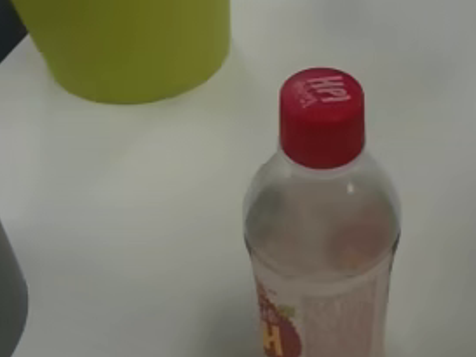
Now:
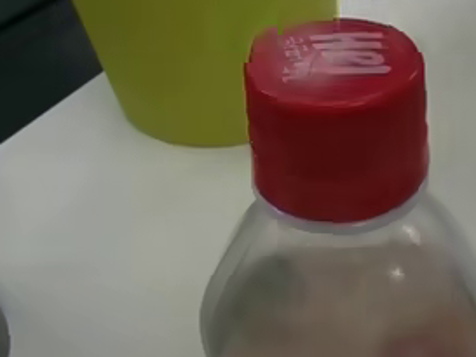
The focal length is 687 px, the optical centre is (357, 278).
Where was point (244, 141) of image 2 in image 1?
[168, 97]
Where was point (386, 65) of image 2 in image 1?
[348, 95]
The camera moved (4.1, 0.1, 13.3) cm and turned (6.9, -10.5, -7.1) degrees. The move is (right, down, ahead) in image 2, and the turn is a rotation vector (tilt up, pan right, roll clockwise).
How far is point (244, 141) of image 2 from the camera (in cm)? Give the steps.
In image 1: (168, 97)
Lens distortion: small
With the camera's turn undone = (168, 97) rotated by (-6.9, 10.5, 7.1) degrees = (318, 174)
Shift in x = 318 - 244 = 74 px
Pixels from centre = 318 - 357 = -39 px
Depth = (focal length * move right - pixels from centre * move ahead) / shift = (687 * 4.1 - (-39) * 13.3) / 74 = (2816.7 - (-518.7)) / 74 = 3335.4 / 74 = 45.1 cm
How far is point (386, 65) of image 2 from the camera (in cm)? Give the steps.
In image 1: (348, 95)
Lens distortion: small
With the camera's turn undone = (348, 95) rotated by (-6.9, 10.5, 7.1) degrees = (491, 187)
Shift in y = 187 - 65 = 122 px
Pixels from centre = 187 - 278 = -91 px
Depth = (focal length * move down - pixels from centre * move ahead) / shift = (687 * 0.1 - (-91) * 13.3) / 122 = (68.7 - (-1210.3)) / 122 = 1279 / 122 = 10.5 cm
